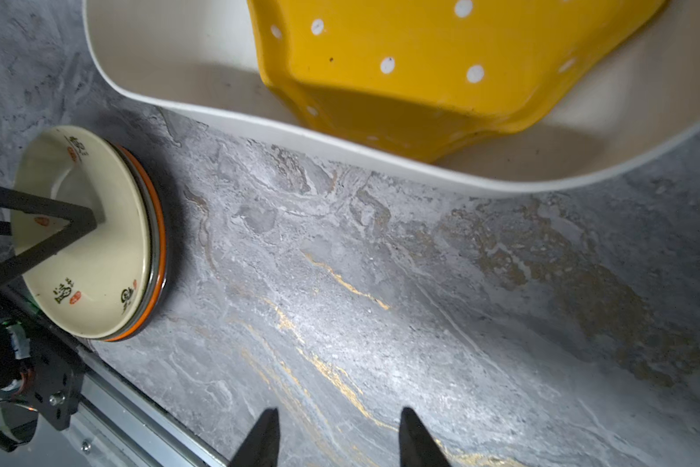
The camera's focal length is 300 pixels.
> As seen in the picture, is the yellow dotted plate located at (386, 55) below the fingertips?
no
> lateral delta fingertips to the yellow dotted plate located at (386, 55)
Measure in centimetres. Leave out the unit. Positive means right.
+2.9
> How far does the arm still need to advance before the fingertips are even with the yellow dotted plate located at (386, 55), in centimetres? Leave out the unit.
12.3
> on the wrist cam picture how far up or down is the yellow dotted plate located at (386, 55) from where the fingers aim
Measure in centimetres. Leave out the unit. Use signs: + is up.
+10.6
